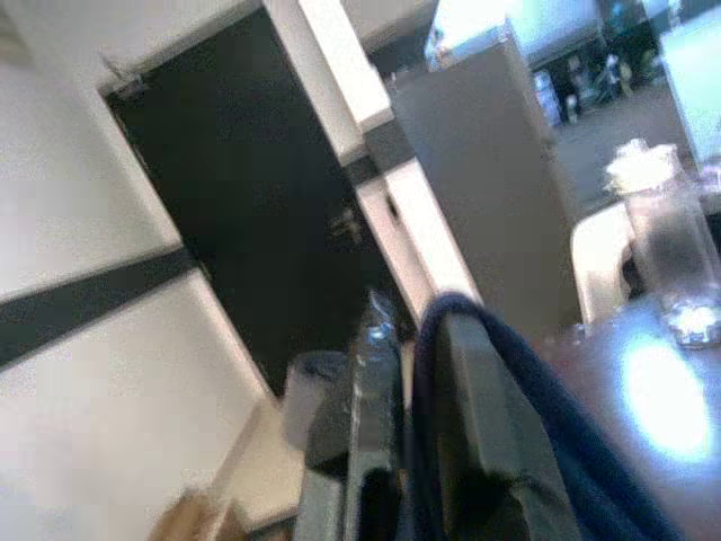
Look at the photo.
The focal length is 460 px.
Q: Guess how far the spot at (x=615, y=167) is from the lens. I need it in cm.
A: That's 58.9 cm.
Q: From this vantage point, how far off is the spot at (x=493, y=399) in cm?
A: I'd estimate 7.1 cm.
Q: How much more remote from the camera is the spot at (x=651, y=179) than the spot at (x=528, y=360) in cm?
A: The gap is 46.0 cm.
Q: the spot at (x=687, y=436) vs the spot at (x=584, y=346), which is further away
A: The spot at (x=584, y=346) is farther.
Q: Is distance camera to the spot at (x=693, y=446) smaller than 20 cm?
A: No.
